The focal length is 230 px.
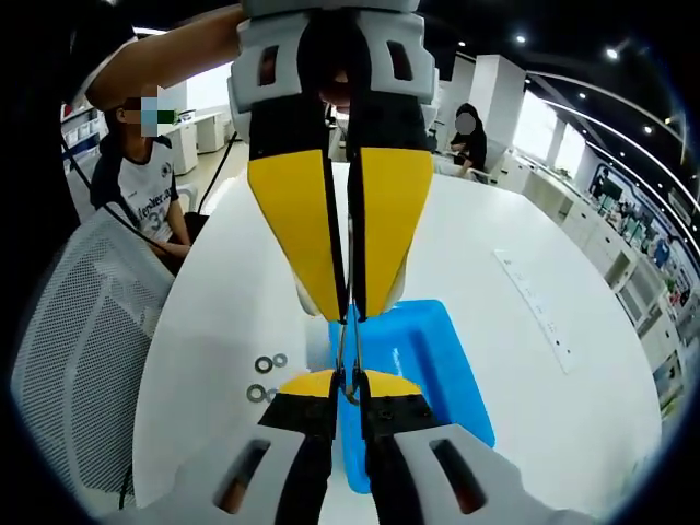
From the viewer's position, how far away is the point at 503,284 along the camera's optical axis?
1.138 ft

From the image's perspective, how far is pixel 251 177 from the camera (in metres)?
0.052

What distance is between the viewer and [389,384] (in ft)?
0.284

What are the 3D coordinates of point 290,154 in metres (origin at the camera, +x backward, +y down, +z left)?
(-0.052, -0.028, 0.016)

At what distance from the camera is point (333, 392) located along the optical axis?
0.082 meters

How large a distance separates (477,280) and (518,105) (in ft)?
15.284

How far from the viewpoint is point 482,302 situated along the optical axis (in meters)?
0.310

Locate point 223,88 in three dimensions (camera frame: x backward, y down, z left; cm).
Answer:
(-277.2, -326.0, 236.2)

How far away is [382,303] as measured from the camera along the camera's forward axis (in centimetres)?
6.1

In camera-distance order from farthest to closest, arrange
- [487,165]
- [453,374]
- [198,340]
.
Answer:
1. [487,165]
2. [198,340]
3. [453,374]

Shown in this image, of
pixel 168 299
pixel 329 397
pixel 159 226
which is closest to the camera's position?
pixel 329 397

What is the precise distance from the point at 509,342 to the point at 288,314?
0.300m

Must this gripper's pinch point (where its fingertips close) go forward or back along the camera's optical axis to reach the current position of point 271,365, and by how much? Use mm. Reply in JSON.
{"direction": "forward", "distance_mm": 83}

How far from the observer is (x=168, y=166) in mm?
577

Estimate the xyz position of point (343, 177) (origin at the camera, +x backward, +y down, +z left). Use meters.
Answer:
(-0.589, -0.237, 0.023)

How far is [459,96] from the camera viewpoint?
3.093 m

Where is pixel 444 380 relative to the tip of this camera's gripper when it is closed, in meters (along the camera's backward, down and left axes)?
(-0.074, 0.054, -0.089)

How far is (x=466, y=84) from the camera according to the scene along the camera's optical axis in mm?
2908

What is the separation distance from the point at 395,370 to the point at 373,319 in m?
0.059

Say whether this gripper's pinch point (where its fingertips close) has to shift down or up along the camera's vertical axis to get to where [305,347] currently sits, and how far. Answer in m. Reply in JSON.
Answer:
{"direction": "down", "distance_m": 0.025}

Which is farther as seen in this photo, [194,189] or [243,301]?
[194,189]

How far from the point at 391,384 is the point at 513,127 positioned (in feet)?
15.965

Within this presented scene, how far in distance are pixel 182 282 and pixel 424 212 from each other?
0.491 m

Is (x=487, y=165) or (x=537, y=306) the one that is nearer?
(x=537, y=306)

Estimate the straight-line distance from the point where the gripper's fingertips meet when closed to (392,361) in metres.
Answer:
0.116

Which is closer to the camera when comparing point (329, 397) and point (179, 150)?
point (329, 397)

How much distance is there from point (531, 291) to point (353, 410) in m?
0.383
